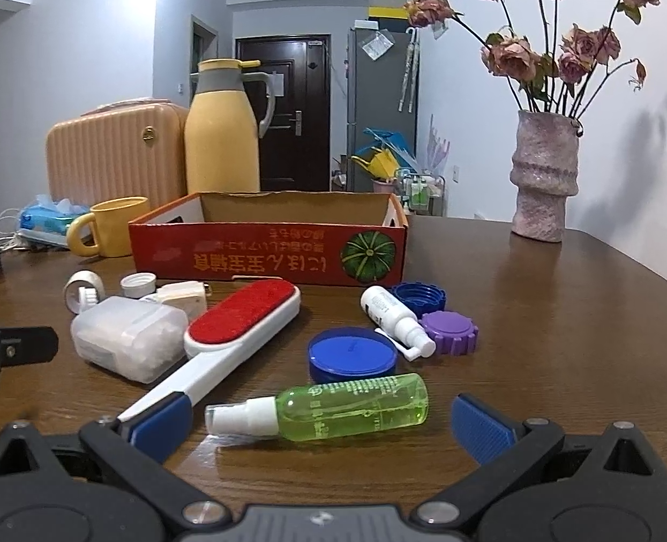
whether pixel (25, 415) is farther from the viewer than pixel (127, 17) no
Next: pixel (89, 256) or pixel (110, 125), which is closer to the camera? pixel (89, 256)
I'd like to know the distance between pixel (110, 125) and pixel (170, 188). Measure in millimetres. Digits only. 176
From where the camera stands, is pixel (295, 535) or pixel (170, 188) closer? pixel (295, 535)
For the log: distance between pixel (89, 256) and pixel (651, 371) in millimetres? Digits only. 720
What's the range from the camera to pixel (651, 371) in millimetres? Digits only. 273
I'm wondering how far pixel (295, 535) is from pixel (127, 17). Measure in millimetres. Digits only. 3360
